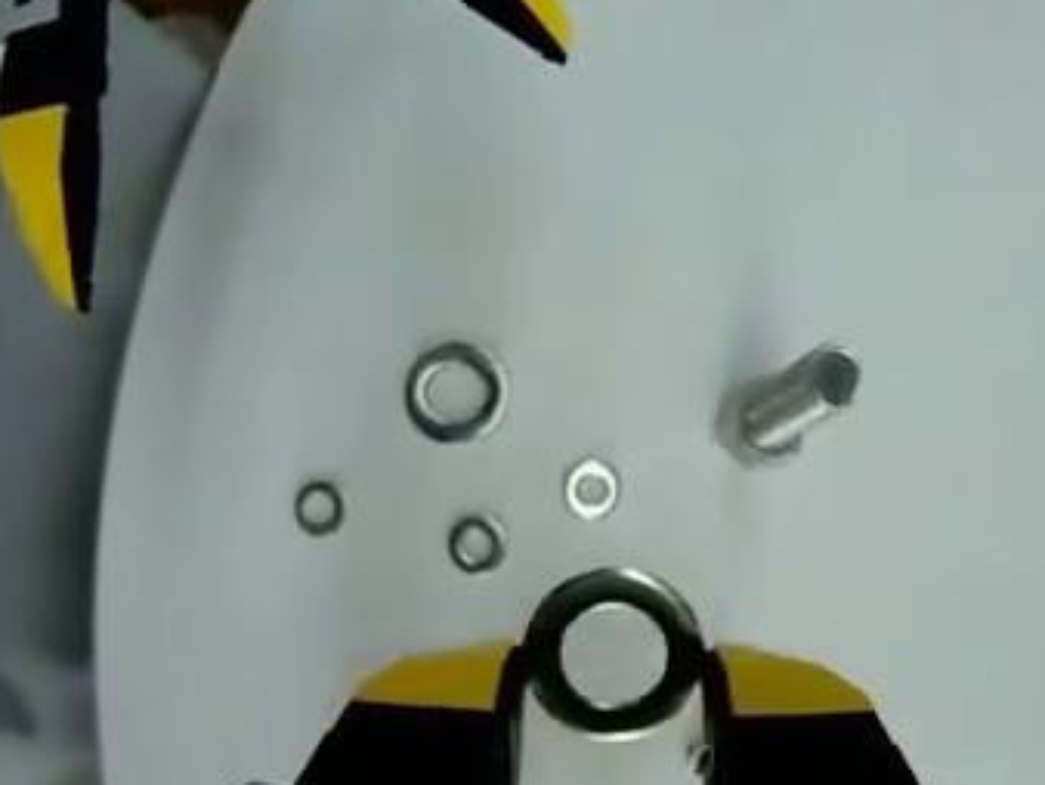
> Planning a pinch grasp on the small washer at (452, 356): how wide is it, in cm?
3.5
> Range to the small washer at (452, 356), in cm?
22.6
